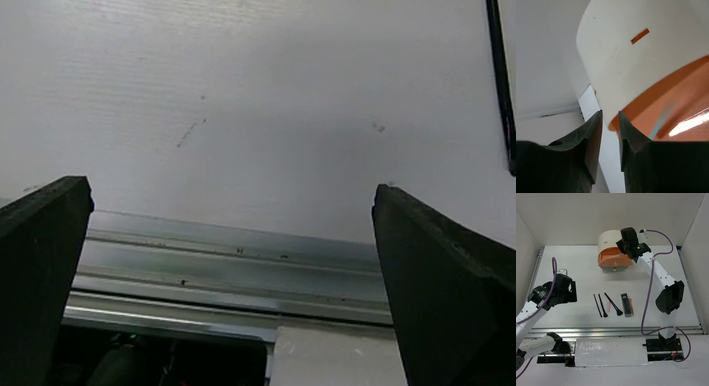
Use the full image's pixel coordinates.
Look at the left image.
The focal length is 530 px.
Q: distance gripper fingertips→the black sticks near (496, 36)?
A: 25.9 cm.
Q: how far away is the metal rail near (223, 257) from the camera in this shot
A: 38.5 cm.
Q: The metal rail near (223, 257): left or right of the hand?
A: Left.
